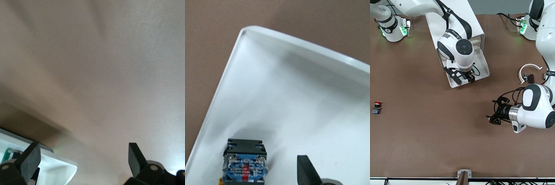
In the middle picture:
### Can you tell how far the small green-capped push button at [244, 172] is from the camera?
Approximately 0.159 metres.

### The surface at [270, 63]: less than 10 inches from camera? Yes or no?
Yes.

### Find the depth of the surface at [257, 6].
Approximately 0.237 metres.

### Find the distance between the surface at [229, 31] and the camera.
Approximately 0.235 metres.

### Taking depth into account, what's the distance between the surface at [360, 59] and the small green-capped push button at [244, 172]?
Approximately 0.209 metres.

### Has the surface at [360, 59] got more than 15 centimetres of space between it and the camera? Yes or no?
Yes.

